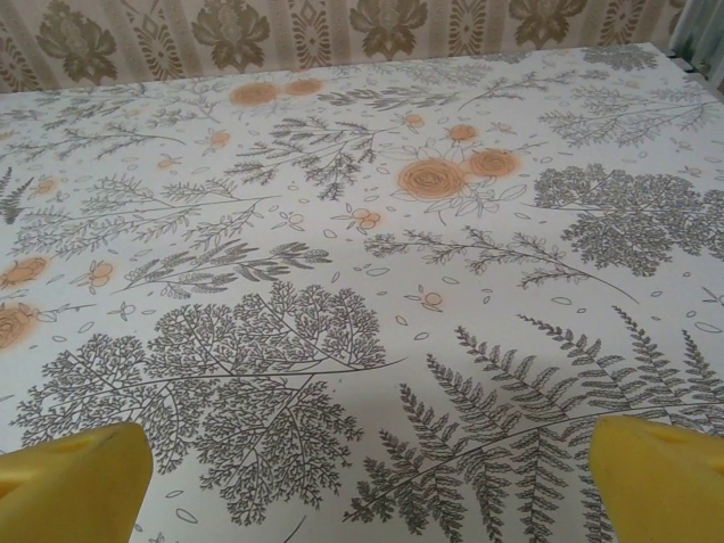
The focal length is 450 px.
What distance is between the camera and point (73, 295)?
0.227 metres

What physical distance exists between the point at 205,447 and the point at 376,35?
0.376 metres

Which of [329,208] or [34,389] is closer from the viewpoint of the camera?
[34,389]

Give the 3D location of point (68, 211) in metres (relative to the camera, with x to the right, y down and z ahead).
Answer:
(-0.182, -0.037, 0.274)

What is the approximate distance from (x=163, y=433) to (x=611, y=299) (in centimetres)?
20.2

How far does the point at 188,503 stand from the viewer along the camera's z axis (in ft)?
0.513

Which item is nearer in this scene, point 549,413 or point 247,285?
point 549,413

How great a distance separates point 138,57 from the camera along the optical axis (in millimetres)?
411

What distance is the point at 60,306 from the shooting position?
0.222 meters

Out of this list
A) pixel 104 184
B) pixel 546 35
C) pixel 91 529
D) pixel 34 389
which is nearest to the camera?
pixel 91 529

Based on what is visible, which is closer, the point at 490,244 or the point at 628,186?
the point at 490,244

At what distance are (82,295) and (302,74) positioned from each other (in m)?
0.255

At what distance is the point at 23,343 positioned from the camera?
20.9 cm

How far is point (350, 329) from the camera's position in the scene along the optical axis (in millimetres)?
201

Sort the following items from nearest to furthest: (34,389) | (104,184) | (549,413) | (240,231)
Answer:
(549,413) < (34,389) < (240,231) < (104,184)

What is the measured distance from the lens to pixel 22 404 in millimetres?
187

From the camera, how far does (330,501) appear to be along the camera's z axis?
154 mm

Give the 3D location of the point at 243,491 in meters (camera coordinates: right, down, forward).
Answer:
(-0.043, 0.079, 0.158)

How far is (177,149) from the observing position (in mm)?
313

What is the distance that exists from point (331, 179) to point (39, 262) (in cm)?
17.2

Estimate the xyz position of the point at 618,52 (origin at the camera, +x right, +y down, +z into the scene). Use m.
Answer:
(0.216, -0.184, 0.369)

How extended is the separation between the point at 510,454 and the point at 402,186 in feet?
0.534

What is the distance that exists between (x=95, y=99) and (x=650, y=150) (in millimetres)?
427
